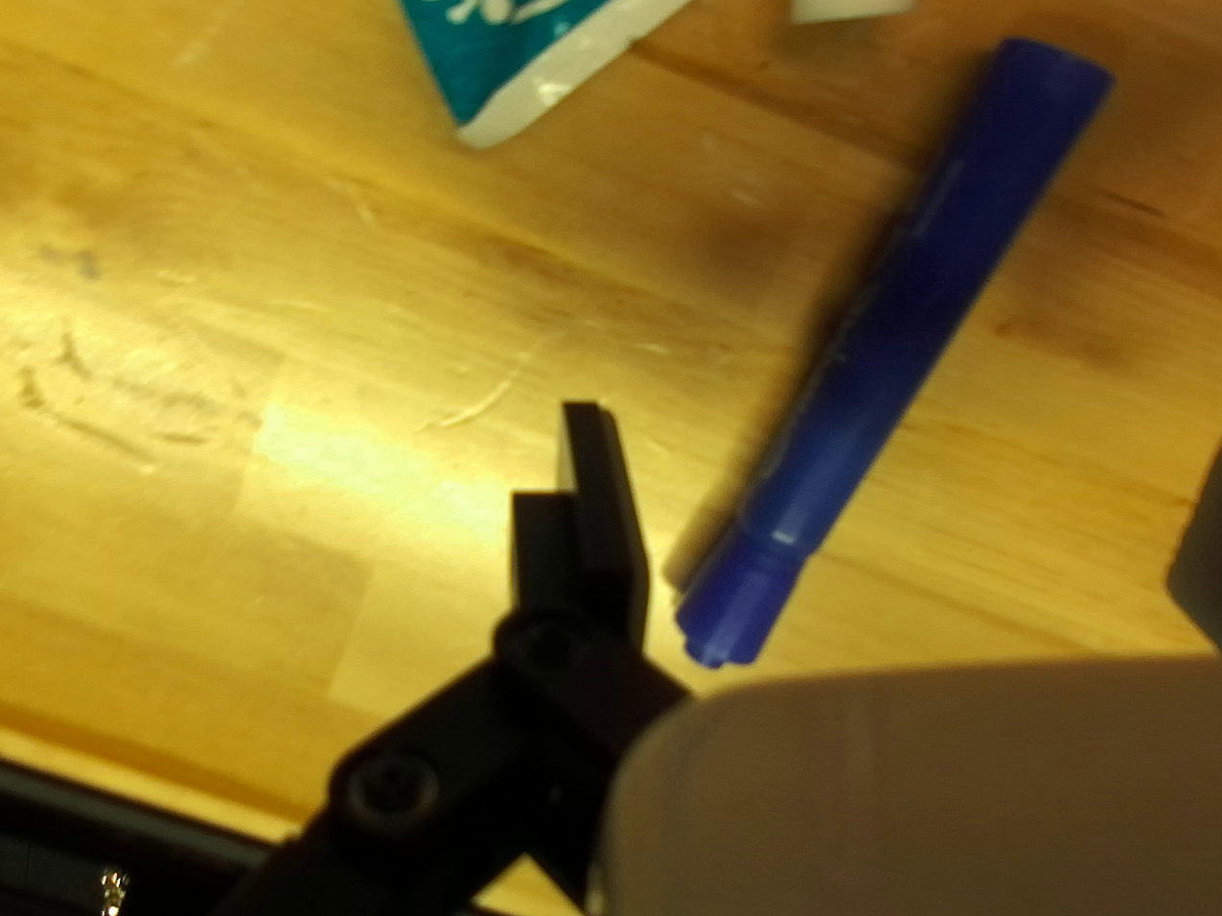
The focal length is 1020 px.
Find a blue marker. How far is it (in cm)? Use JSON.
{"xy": [1042, 93], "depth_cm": 15.5}
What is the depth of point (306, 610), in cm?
21.2
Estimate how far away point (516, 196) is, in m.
0.179
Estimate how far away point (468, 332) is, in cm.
18.9
